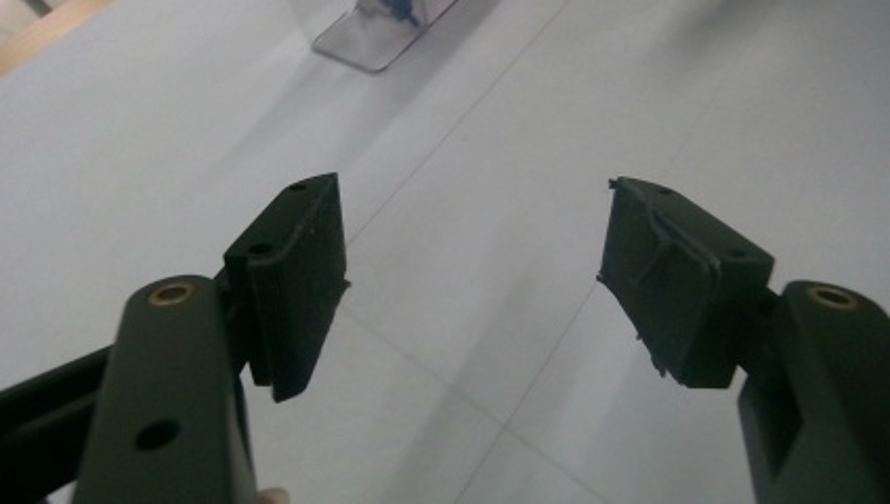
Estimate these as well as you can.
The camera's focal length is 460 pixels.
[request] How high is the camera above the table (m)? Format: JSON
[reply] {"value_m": 0.158}
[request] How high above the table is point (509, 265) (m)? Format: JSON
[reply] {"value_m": 0.000}
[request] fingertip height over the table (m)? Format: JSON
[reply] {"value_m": 0.067}
